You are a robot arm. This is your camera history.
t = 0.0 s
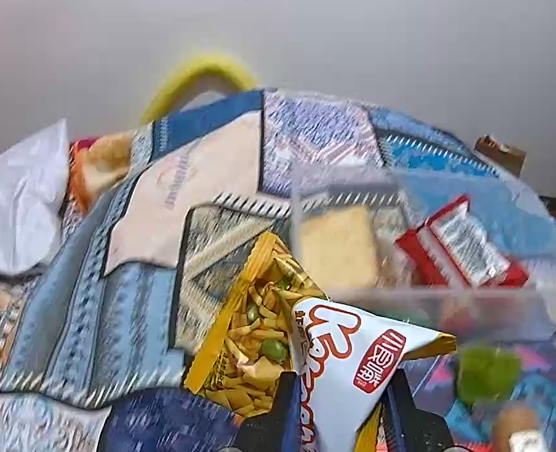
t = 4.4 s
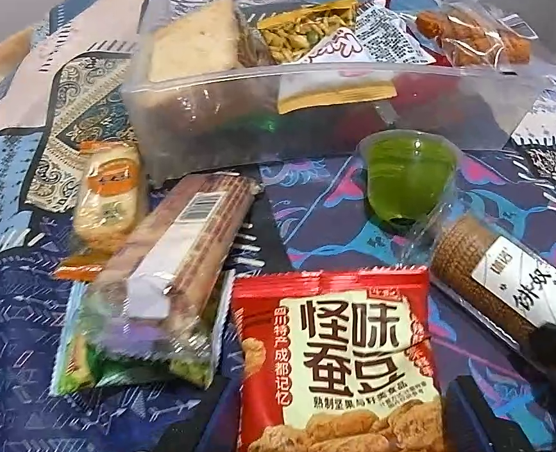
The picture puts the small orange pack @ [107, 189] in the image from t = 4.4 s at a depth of 8 inches.
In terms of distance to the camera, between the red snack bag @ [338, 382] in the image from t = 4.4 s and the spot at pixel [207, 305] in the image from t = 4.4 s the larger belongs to the spot at pixel [207, 305] in the image from t = 4.4 s.
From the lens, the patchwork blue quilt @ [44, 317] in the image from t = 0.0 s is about 13 inches away.
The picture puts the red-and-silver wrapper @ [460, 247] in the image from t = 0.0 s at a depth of 12 inches.
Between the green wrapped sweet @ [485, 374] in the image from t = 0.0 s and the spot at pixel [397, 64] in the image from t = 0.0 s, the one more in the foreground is the green wrapped sweet @ [485, 374] in the image from t = 0.0 s.
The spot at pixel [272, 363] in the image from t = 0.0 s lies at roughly 5 inches from the camera.
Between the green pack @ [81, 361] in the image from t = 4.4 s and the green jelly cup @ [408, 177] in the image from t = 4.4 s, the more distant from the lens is the green jelly cup.
